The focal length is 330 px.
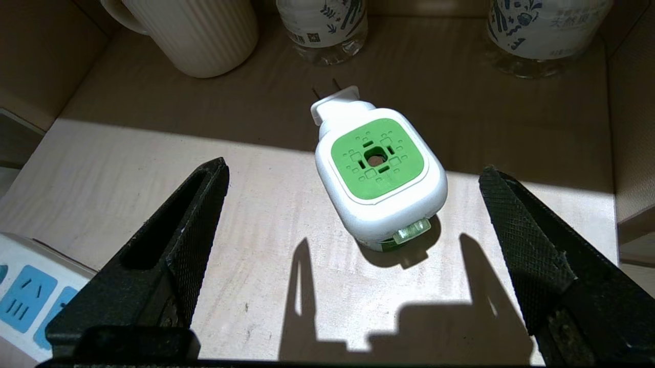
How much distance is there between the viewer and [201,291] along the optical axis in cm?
21.6

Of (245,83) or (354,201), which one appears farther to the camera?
(245,83)

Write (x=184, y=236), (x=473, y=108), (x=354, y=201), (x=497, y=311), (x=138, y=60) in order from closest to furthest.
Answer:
(x=184, y=236), (x=354, y=201), (x=497, y=311), (x=473, y=108), (x=138, y=60)

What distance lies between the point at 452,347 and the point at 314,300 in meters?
0.081

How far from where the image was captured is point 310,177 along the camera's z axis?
0.236m

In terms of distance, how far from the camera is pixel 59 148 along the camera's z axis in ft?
0.994

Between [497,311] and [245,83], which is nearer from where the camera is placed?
[497,311]

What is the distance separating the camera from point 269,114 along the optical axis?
268 mm

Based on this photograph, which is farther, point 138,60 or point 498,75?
point 138,60

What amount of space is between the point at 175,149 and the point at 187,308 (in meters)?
0.216

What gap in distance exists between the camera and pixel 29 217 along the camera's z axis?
0.276 m

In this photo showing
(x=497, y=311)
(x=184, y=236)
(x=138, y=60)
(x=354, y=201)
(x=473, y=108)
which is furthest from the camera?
(x=138, y=60)

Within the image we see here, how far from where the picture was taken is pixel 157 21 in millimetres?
245

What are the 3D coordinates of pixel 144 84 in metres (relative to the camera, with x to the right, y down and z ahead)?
(-0.175, -0.098, 0.315)

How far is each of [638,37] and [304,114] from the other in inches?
8.57

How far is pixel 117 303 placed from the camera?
0.064 m

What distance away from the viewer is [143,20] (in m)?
0.251

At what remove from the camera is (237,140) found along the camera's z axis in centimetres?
26.3

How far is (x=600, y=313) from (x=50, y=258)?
11.19 inches

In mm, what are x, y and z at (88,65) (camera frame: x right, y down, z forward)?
(-244, -124, 335)

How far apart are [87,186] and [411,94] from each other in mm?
276

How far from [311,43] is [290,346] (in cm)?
21.2

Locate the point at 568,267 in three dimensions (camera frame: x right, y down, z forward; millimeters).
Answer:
(54, 18, 73)
